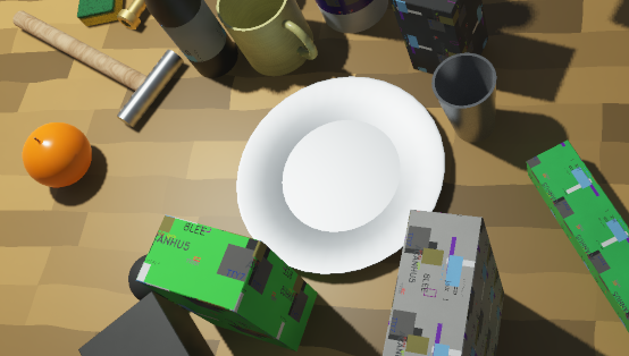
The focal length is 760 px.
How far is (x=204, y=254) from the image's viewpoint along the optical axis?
2.237ft

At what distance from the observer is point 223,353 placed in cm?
82.5

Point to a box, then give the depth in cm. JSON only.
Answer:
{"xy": [228, 281], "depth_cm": 66.4}

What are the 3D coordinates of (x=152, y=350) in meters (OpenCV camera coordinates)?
(-0.158, 0.170, 0.756)

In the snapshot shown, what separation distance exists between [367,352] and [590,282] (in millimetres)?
234

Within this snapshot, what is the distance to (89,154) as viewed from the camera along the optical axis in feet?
3.124

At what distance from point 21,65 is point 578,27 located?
2.512 ft

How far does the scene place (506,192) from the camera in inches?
31.59

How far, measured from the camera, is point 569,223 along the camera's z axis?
731mm

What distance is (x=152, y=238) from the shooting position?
91.0 cm

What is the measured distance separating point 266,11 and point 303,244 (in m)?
0.322

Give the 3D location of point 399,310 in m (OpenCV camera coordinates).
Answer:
(0.063, 0.098, 0.564)

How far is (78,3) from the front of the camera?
3.531ft

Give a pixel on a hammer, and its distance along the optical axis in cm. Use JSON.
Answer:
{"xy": [109, 66], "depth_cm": 101.0}

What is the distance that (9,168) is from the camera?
1021 millimetres
